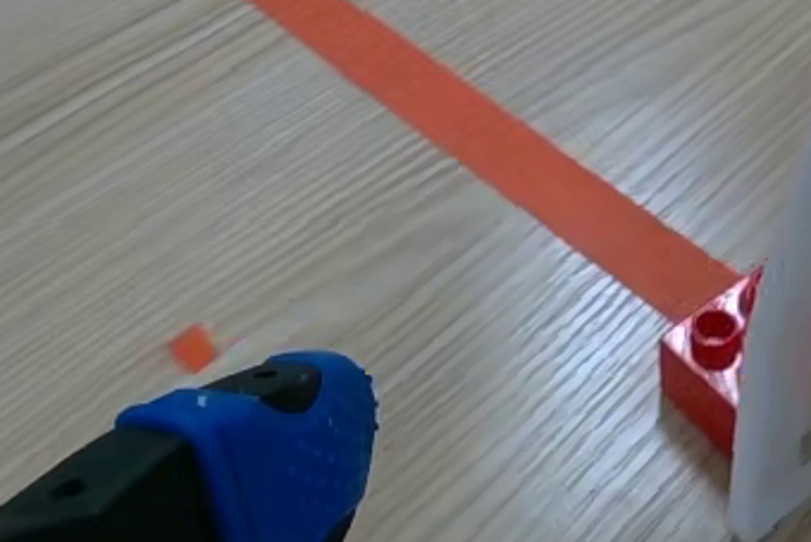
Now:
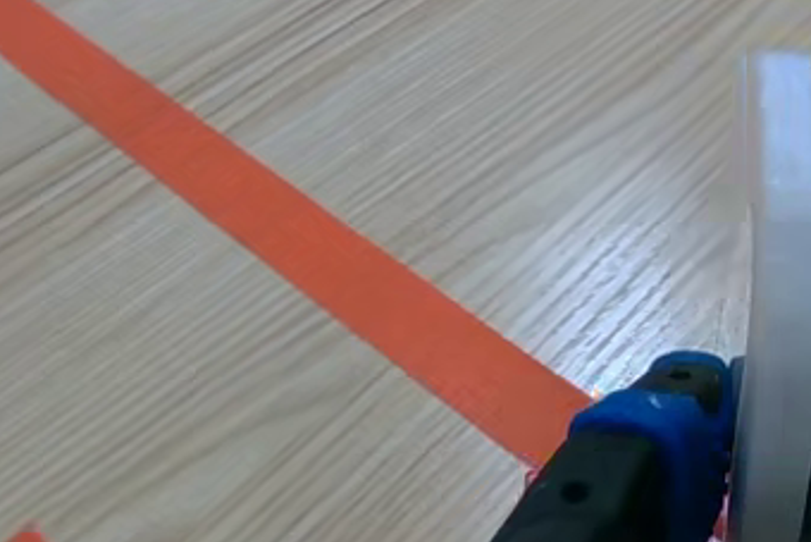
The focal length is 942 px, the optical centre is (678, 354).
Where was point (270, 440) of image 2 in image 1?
[409, 265]
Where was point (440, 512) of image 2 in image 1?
[565, 333]
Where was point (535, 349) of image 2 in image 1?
[646, 202]
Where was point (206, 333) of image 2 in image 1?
[344, 170]
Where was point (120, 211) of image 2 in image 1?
[257, 59]
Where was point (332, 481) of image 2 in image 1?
[467, 302]
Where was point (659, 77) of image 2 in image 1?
out of view
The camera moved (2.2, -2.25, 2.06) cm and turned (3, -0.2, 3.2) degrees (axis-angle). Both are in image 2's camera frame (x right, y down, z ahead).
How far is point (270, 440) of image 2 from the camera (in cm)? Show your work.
Same point in image 1: (409, 265)
Lens distortion: small
Corrected for the turn = (409, 265) rotated by (-3, 0.2, -3.2) degrees = (410, 330)
Disparity in x = 410 - 270 = 140 px
Pixels from centre = 410 - 678 = -268 px
Depth = (focal length * move right - pixels from centre * move ahead) / disparity = (942 * 2.2 - (-268) * 2.06) / 140 = (2072.4 - (-552.08)) / 140 = 2624.48 / 140 = 18.7 cm
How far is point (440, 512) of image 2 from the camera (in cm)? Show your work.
Same point in image 1: (565, 333)
Lens distortion: small
Corrected for the turn = (565, 333) rotated by (-3, 0.2, -3.2) degrees = (569, 389)
Disparity in x = 569 - 440 = 129 px
Pixels from centre = 569 - 678 = -109 px
Depth = (focal length * move right - pixels from centre * move ahead) / disparity = (942 * 2.2 - (-109) * 2.06) / 129 = (2072.4 - (-224.54)) / 129 = 2296.94 / 129 = 17.8 cm
